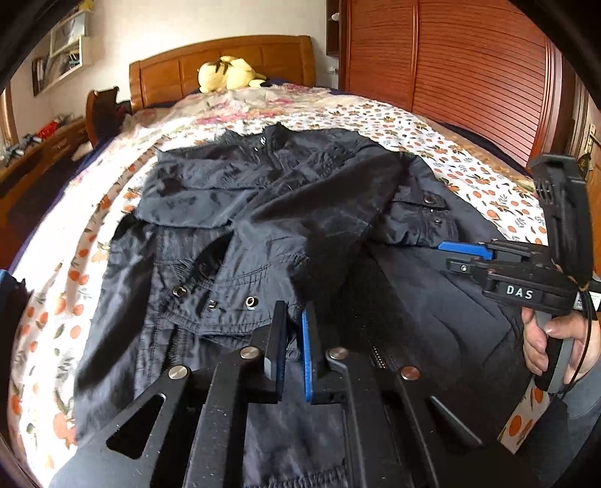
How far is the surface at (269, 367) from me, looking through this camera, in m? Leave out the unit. 0.070
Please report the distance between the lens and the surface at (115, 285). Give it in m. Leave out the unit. 0.190
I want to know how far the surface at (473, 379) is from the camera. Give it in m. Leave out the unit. 0.100
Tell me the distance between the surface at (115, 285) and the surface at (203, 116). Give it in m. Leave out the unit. 0.939
